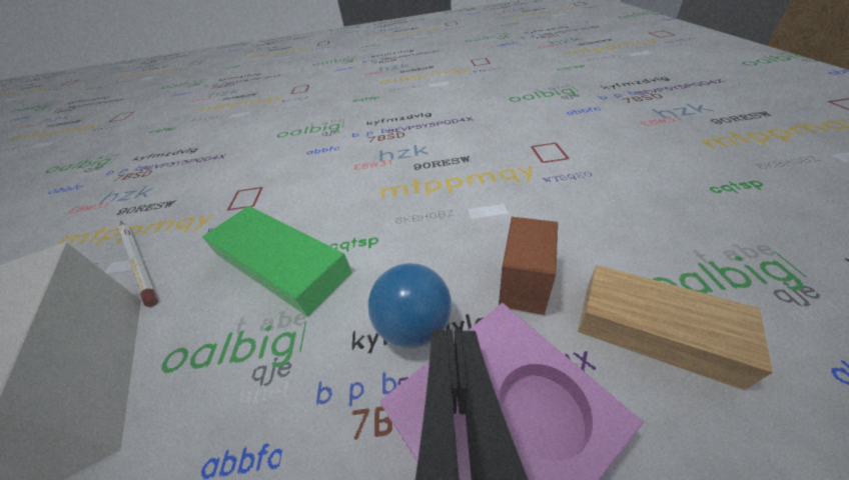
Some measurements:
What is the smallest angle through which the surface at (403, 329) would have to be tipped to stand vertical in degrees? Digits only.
25

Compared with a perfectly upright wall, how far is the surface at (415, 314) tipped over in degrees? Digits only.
41

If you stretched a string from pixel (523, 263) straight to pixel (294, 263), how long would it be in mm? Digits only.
134

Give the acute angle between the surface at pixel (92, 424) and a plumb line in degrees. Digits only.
0

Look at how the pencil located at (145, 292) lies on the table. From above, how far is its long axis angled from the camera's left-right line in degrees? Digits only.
46

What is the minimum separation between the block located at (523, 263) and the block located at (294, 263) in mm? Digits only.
96

